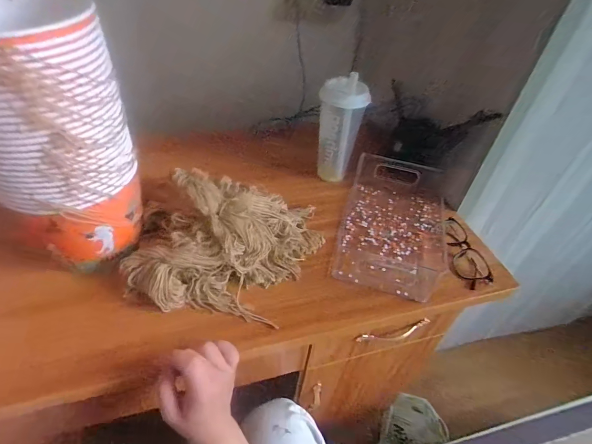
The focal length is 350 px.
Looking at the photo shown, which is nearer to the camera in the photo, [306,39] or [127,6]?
[127,6]

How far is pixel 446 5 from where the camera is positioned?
70.3 centimetres

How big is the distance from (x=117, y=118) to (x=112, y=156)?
4.5 cm

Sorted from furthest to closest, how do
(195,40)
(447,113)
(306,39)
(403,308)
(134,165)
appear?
(306,39), (195,40), (447,113), (403,308), (134,165)

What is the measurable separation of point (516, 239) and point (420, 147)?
383 mm

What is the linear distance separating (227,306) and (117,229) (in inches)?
7.38

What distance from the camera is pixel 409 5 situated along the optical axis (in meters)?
0.76

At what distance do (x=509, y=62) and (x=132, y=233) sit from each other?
0.65 metres

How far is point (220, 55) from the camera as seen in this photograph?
740 millimetres

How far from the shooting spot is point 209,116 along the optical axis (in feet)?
2.43

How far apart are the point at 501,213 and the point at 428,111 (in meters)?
0.42

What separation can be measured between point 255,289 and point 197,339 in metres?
0.12

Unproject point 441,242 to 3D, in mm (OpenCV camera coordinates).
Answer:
(239, 34, 568)

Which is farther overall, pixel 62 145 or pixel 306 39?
pixel 306 39

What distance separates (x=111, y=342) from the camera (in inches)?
18.37

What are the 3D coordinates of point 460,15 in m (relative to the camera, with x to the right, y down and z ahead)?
(0.321, -0.404, 0.676)

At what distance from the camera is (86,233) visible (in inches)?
17.45

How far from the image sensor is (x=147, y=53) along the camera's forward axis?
69.3cm

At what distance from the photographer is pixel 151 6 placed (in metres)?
0.67

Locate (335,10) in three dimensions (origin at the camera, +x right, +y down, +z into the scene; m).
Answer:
(0.099, -0.527, 0.861)

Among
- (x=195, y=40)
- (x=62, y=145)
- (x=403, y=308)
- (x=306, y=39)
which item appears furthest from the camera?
(x=306, y=39)

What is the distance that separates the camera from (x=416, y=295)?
1.614 ft

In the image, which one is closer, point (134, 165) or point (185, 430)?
point (185, 430)
